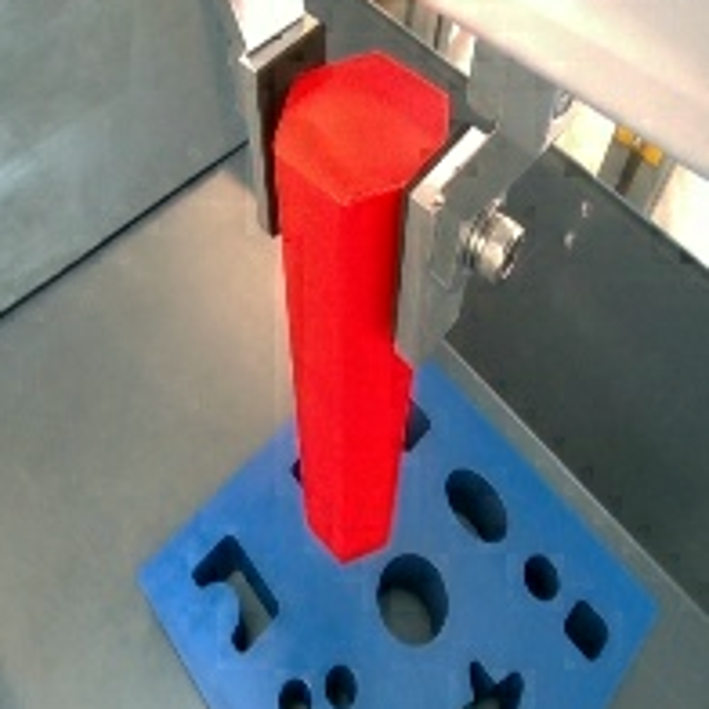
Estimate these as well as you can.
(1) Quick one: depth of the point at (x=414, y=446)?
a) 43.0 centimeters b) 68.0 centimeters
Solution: a) 43.0 centimeters
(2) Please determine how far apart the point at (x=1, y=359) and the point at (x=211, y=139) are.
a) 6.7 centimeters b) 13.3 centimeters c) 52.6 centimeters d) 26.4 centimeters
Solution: d) 26.4 centimeters
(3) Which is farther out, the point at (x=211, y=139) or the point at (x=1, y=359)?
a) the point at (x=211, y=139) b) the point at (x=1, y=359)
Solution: a) the point at (x=211, y=139)
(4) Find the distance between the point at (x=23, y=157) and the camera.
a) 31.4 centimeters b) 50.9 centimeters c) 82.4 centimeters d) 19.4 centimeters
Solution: b) 50.9 centimeters
